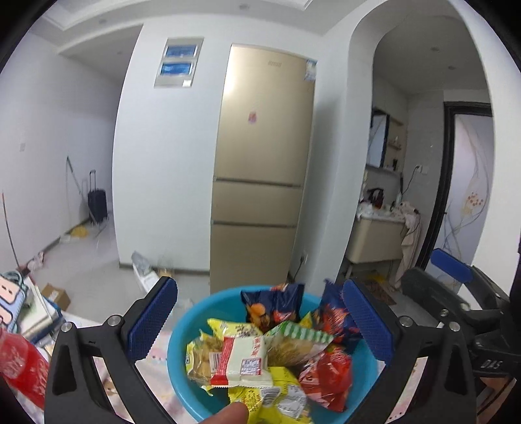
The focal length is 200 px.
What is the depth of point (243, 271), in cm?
125.3
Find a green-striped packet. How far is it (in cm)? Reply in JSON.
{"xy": [298, 339], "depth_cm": 23.2}
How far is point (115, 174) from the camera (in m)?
1.34
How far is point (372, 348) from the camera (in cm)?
6.8
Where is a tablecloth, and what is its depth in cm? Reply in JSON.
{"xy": [152, 368], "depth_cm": 25.5}
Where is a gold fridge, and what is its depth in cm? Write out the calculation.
Location: (263, 162)
Edge pixels: (214, 168), (305, 176)
Span in pixels = sqrt((305 - 214)^2 + (176 - 168)^2) = 91 px
Real span: about 51.9 cm
Depth = focal length * real span / span in pixels = 200 * 51.9 / 91 = 114.1 cm
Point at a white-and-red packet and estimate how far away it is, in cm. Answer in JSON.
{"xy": [242, 360], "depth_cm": 20.5}
